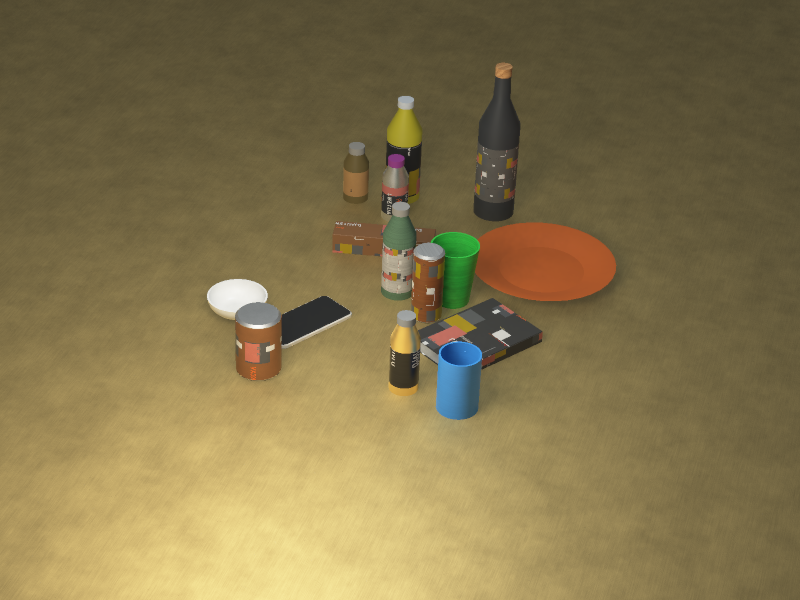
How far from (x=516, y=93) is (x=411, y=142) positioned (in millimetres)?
539

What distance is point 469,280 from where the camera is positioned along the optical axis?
3163 mm

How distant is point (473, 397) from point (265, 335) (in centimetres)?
34.5

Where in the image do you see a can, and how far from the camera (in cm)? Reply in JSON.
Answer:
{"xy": [258, 341], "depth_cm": 294.4}

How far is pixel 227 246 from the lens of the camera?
333.2cm

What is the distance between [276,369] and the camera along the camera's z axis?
2.994 m

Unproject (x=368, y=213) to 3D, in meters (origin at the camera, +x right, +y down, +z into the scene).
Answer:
(-0.059, -0.162, 3.447)

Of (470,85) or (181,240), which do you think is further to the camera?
(470,85)

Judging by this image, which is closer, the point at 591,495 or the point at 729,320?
the point at 591,495

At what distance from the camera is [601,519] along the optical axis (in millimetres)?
2734

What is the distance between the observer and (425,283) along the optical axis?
10.170 ft

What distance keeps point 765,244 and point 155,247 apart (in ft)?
3.666

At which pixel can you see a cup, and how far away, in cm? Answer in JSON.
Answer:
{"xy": [458, 267], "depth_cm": 313.0}

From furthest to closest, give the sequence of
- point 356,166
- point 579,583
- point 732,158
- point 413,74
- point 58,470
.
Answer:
point 413,74
point 732,158
point 356,166
point 58,470
point 579,583

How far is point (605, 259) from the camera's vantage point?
3.308m

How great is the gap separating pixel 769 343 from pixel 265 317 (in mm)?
864

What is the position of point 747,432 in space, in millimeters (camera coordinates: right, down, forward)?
(551, 210, 2925)

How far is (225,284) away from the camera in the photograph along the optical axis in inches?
125.07

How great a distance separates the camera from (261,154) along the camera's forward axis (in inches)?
142.54
